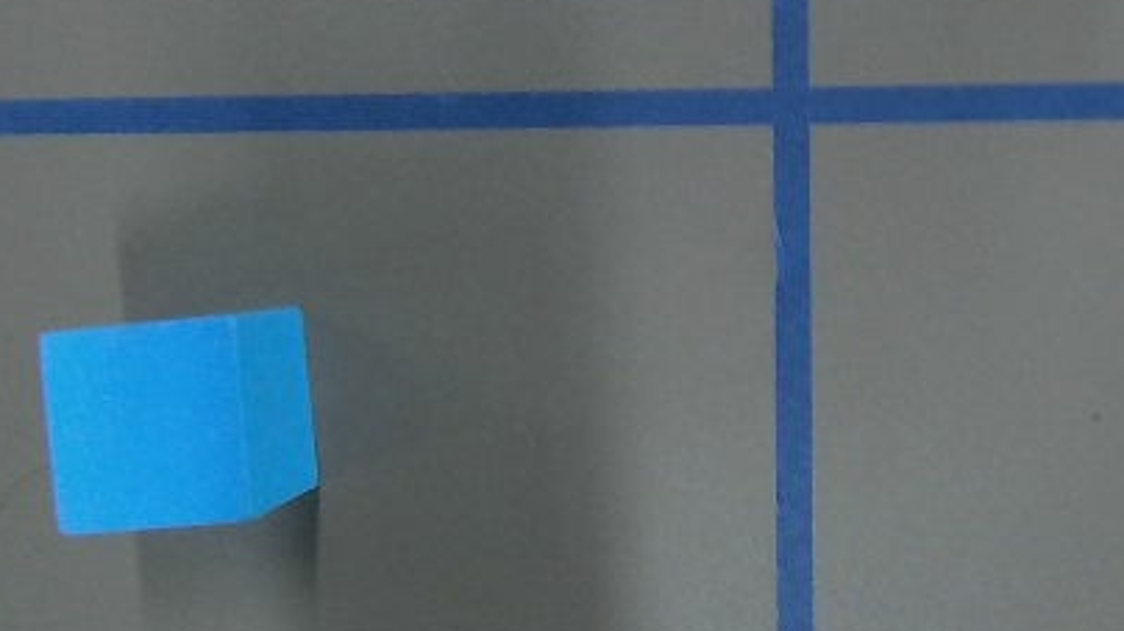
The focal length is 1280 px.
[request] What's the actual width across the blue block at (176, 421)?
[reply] approx. 0.065 m
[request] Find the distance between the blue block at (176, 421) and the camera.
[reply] approx. 0.311 m
